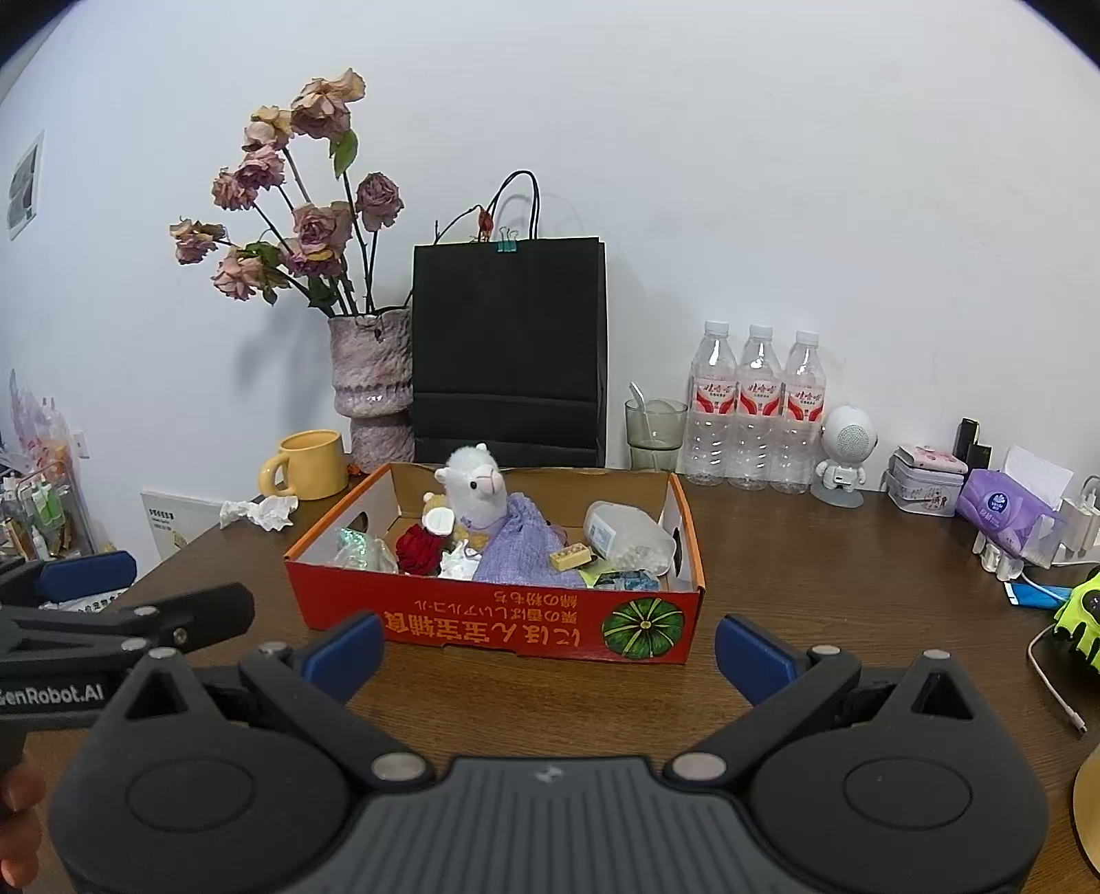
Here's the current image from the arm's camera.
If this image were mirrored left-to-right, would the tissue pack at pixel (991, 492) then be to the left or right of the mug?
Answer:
Left
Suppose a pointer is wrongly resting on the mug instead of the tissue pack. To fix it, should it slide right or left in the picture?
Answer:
Right
